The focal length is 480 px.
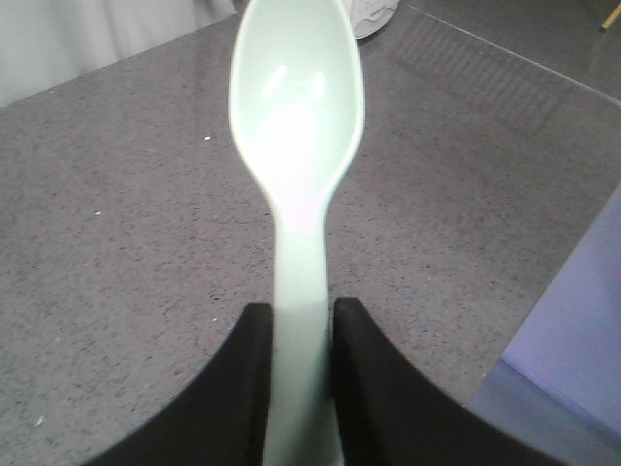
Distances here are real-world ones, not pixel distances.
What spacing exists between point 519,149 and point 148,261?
0.51m

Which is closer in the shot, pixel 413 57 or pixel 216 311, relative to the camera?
pixel 216 311

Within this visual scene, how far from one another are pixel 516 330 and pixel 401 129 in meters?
0.31

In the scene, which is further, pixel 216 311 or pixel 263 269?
pixel 263 269

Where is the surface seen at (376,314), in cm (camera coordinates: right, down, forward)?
(7.6, 10.0, 46.8)

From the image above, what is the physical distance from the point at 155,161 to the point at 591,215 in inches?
21.15

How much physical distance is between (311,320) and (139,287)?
394mm

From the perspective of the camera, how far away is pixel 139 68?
2.197ft

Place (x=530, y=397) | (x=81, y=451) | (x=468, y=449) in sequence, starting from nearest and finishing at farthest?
1. (x=468, y=449)
2. (x=81, y=451)
3. (x=530, y=397)

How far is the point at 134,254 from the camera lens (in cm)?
49.4

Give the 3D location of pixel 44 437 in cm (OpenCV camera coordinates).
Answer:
(-19.9, 17.6, 37.5)

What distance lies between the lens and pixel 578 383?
1.14 meters

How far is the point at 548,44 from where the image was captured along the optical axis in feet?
2.83

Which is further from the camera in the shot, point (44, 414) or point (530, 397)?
point (530, 397)

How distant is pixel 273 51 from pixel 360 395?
105 mm

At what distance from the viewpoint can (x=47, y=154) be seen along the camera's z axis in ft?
1.90

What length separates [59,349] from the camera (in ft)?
1.38

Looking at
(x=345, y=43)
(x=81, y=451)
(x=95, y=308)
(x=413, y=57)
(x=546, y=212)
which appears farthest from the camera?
(x=413, y=57)

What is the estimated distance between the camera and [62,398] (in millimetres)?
395

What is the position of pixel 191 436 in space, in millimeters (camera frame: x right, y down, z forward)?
(-14, 30, 64)

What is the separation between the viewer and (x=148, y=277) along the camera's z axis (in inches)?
18.81

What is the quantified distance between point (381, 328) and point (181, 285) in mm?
200

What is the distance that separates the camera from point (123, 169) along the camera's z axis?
573 millimetres
